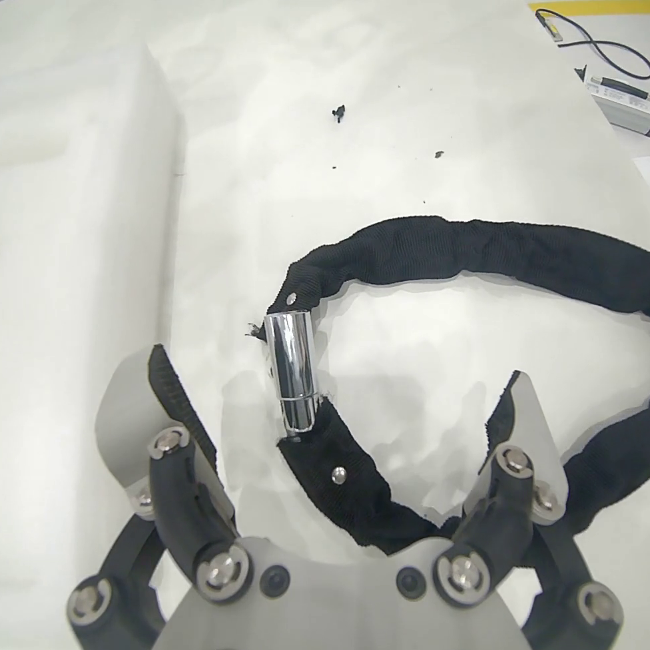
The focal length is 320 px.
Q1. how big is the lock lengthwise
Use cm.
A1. 4.9

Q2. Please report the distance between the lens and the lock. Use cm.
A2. 12.6

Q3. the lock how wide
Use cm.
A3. 1.8

